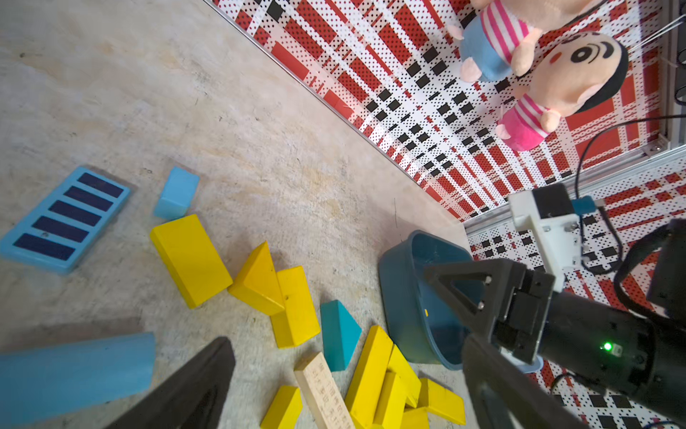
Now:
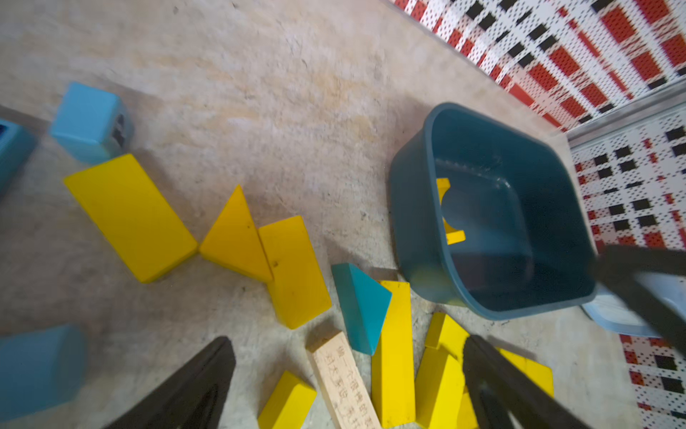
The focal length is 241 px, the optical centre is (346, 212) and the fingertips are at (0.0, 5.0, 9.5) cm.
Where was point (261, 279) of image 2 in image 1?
[269, 312]
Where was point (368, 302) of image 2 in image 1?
[344, 329]
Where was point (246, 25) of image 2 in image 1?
[263, 132]
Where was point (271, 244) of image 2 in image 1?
[284, 283]
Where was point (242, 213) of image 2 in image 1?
[268, 260]
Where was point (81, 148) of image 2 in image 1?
[170, 208]
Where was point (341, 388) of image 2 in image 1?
[323, 394]
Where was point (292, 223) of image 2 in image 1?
[297, 270]
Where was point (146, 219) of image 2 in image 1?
[202, 260]
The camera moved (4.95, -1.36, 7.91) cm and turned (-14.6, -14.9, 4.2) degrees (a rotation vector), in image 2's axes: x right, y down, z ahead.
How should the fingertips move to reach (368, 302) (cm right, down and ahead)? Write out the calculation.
Match in image 1: (344, 329)
Lens distortion: small
Without the rotation = (344, 329) rotated by (14.6, 14.9, -4.2) degrees = (412, 260)
Disparity in x = 412 - 368 = 44 px
Pixels from centre = 412 - 346 = 66 px
Depth = (focal length * move right - pixels from centre * move ahead) / disparity = (241 * 4.95 - 66 * 7.91) / 44 = (1192.95 - 522.06) / 44 = 670.89 / 44 = 15.2 cm
Right of the camera: about 1.4 cm
Down from the camera: about 5.3 cm
From the fingertips = (right, down, depth) - fingertips = (1.4, 5.3, 15.2) - (0.0, 5.0, 9.5) = (1.4, 0.3, 5.7) cm
Between the fingers? no
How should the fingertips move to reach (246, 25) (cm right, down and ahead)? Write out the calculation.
Match in image 1: (263, 132)
Lens distortion: small
Without the rotation = (263, 132) rotated by (14.6, 14.9, -4.2) degrees = (315, 68)
Disparity in x = 315 - 246 = 69 px
Pixels from centre = 315 - 346 = -31 px
Depth = (focal length * move right - pixels from centre * move ahead) / disparity = (241 * 4.95 - (-31) * 7.91) / 69 = (1192.95 - (-245.21)) / 69 = 1438.16 / 69 = 20.8 cm
Right of the camera: about -8.7 cm
Down from the camera: about -15.1 cm
From the fingertips = (right, down, depth) - fingertips = (-8.7, -15.1, 20.8) - (0.0, 5.0, 9.5) = (-8.7, -20.1, 11.3) cm
Between the fingers? no
